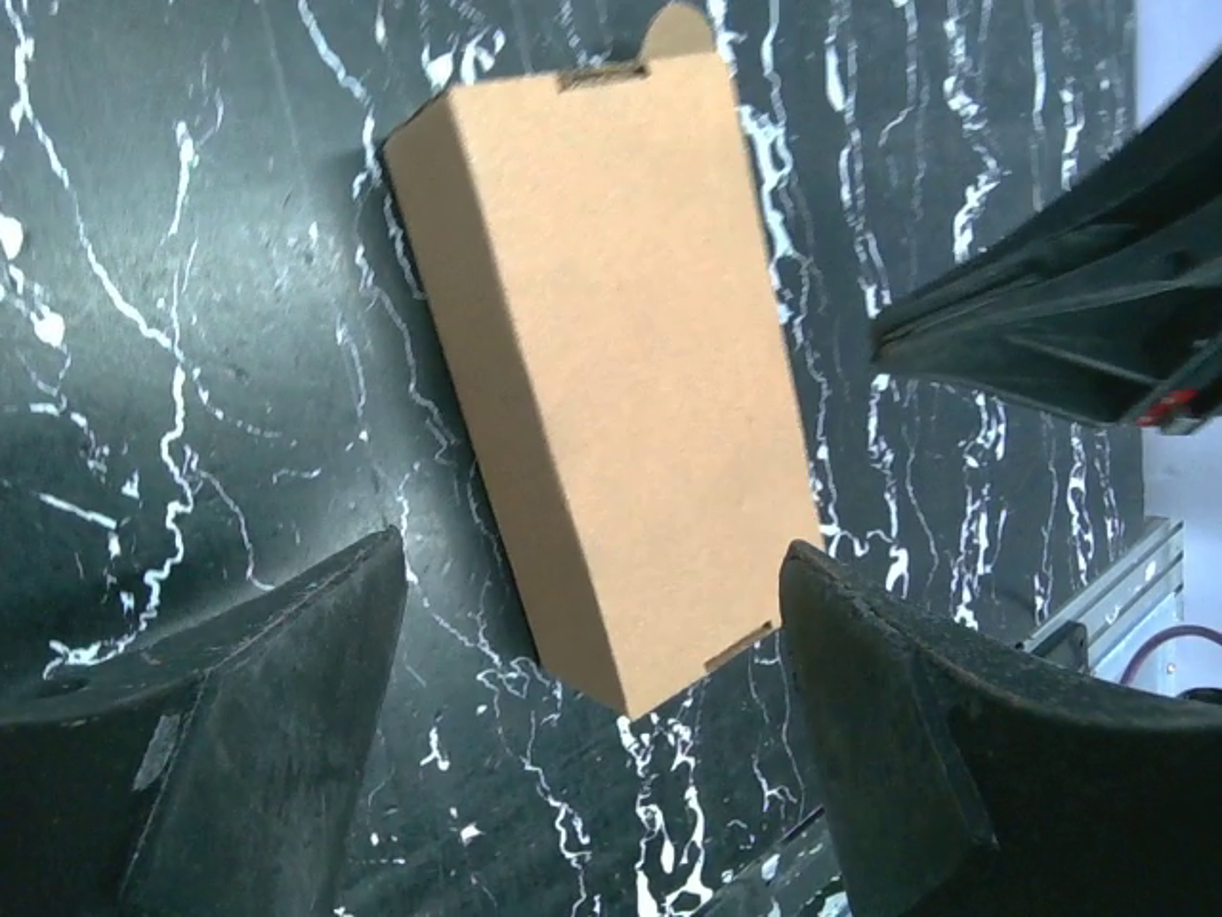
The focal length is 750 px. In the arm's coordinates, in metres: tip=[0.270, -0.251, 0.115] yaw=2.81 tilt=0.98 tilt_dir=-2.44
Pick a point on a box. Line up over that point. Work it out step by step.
Box: at (579, 205)
Where the gripper would land: (392, 505)
Error right in the image ~ 0.031 m
Error up in the image ~ 0.084 m
Image right, in the arm's axes = (cos(yaw), sin(yaw)) = (cos(2.81), sin(2.81)) = (-0.946, 0.326)
Image up, in the arm's axes = (-sin(yaw), cos(yaw)) = (-0.326, -0.946)
Move = error right * image right + error up * image up = 0.031 * (-0.946, 0.326) + 0.084 * (-0.326, -0.946) = (-0.057, -0.069) m
Target = tip + move = (0.270, -0.251) + (-0.057, -0.069) = (0.213, -0.320) m
Length of the move = sqrt((-0.057)**2 + (-0.069)**2) = 0.089 m
Lined up already (within 0.02 m)? 0.089 >= 0.02, so no
